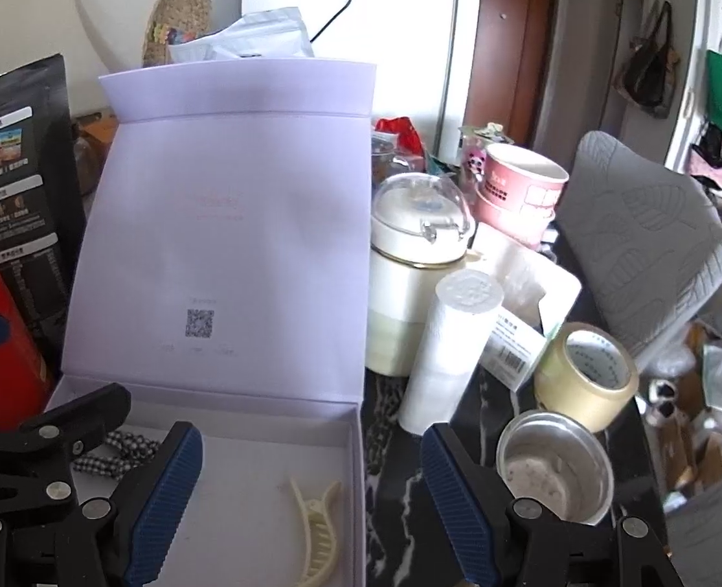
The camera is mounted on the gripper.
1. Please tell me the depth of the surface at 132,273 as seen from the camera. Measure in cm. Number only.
25.2
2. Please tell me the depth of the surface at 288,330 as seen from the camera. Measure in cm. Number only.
25.4
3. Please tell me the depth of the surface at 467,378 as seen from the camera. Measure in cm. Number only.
27.2
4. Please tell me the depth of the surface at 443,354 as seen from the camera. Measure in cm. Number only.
25.0
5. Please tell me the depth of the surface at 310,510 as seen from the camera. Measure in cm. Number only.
22.1
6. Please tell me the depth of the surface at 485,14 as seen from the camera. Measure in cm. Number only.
273.0
